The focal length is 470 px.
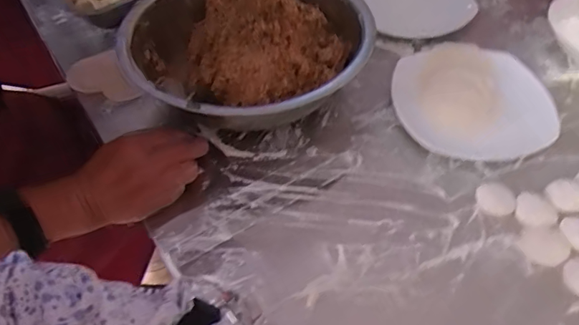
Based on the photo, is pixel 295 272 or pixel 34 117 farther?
pixel 34 117

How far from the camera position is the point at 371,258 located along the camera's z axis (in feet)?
1.445

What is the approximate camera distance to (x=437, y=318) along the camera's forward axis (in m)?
0.402

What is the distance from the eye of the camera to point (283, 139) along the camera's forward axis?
54.3 cm

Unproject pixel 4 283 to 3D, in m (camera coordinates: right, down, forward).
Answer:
(-0.153, 0.065, 0.260)

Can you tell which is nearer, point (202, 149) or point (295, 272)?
point (295, 272)

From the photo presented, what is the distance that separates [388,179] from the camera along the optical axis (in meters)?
0.498

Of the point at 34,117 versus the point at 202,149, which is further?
the point at 34,117

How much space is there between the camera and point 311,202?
0.486 metres

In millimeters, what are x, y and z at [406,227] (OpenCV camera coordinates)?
(116, 64, 460)

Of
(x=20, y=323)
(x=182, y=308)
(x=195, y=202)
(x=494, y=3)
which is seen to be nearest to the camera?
(x=20, y=323)

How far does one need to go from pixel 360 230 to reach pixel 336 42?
0.248m

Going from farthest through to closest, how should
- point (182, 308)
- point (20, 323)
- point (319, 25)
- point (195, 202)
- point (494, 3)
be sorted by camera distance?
point (494, 3)
point (319, 25)
point (195, 202)
point (182, 308)
point (20, 323)

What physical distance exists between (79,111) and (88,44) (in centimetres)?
11.9

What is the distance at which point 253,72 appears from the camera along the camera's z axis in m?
0.525

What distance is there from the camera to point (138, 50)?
21.88 inches

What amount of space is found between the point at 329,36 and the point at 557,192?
311mm

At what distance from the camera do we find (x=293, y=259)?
0.442 m

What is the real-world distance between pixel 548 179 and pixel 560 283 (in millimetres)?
121

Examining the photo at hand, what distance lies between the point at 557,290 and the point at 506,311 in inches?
2.07

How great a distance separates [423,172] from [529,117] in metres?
0.141

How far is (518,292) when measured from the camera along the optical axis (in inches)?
16.30

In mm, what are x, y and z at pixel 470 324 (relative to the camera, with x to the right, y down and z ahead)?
(154, 138, 397)
